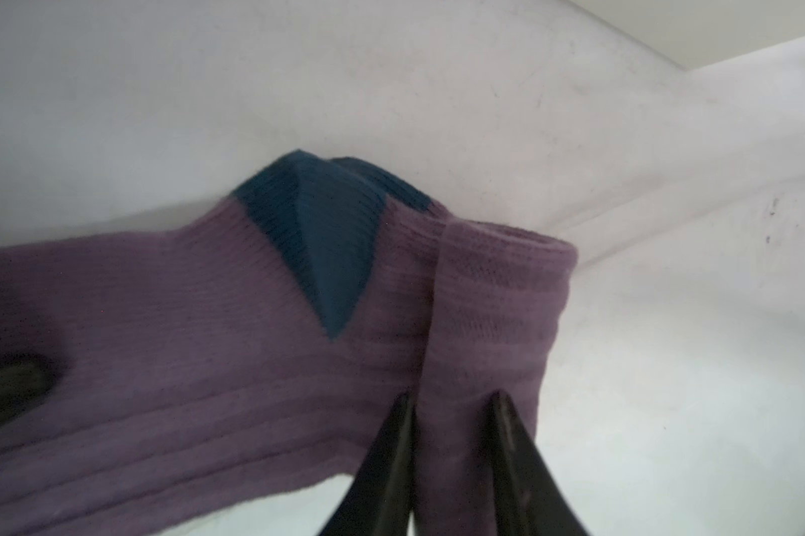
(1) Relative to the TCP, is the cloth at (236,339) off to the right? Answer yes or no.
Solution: no
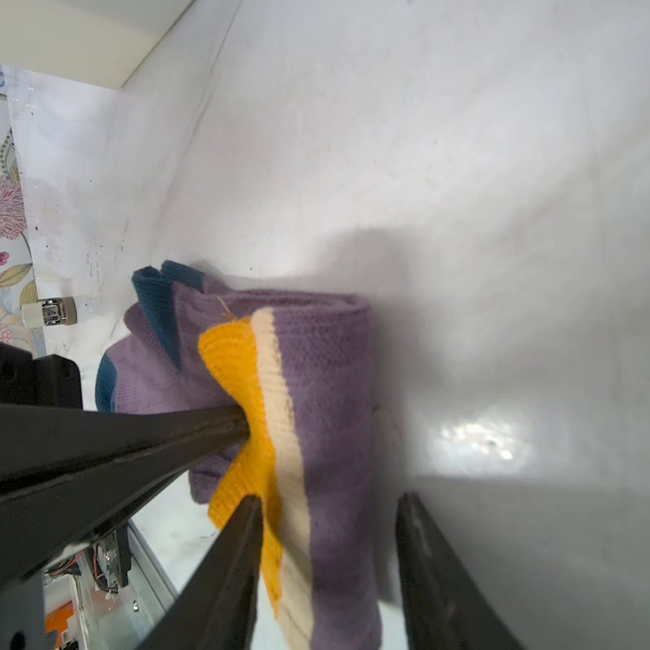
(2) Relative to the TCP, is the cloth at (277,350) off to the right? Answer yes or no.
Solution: no
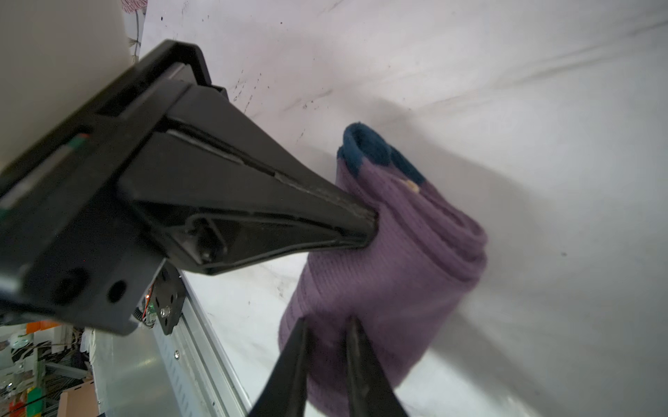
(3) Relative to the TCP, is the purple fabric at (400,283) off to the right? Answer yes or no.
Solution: yes
